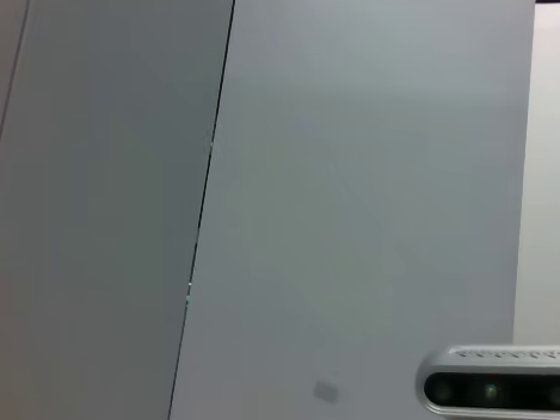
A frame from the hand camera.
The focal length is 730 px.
camera-to-spot at pixel 558,180 distance ... 192.8 cm
camera-to-spot at pixel 479,129 distance ... 94.0 cm
camera-to-spot at pixel 260,370 distance ... 93.1 cm
camera-to-spot at pixel 210,23 distance ... 97.6 cm
camera-to-spot at pixel 246,2 distance ... 104.1 cm
camera-to-spot at pixel 272,147 distance ... 99.2 cm
the spot at pixel 357,246 camera range ... 94.0 cm
